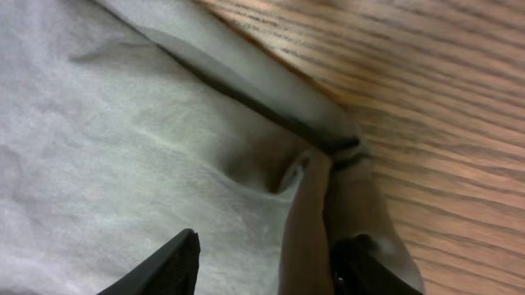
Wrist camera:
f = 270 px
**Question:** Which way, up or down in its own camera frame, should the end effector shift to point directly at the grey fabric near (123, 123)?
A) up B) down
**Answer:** A)

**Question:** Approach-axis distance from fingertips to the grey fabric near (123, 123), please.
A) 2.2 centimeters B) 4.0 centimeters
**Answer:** B)

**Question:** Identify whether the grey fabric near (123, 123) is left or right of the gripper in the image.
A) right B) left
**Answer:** B)

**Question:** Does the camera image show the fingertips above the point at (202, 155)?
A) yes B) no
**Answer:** B)

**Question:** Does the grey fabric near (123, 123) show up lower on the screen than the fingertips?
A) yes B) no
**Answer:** B)

